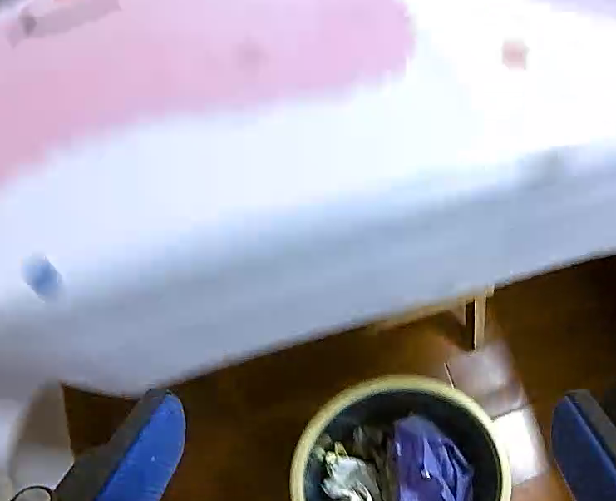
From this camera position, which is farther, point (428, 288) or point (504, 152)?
point (428, 288)

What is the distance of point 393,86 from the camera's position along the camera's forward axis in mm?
199

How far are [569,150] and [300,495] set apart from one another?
0.459 m

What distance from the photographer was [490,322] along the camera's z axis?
0.823 m

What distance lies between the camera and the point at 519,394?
767 mm

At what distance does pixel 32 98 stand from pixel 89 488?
202mm

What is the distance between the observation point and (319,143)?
7.40 inches

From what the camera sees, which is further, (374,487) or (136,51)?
(374,487)

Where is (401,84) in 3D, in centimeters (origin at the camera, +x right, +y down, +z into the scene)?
(3.7, -6.8, 19.9)

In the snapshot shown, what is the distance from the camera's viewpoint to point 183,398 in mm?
806

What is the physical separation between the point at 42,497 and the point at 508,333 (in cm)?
84.0

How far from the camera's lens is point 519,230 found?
0.761 ft

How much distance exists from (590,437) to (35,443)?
0.698 m

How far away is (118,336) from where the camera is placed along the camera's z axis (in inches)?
8.52

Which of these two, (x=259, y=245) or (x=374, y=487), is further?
(x=374, y=487)

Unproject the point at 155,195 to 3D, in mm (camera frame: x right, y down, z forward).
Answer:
(-57, -20, 184)

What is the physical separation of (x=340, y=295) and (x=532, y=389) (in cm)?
66.5

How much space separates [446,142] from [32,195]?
167mm

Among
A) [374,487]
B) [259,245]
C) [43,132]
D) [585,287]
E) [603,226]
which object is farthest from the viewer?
[585,287]

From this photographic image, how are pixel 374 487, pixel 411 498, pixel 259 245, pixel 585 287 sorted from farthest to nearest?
pixel 585 287, pixel 374 487, pixel 411 498, pixel 259 245

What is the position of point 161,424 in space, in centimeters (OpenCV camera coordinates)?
(-3.2, 3.7, 10.4)

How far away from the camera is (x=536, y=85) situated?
0.197 metres

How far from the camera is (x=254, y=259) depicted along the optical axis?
187 millimetres
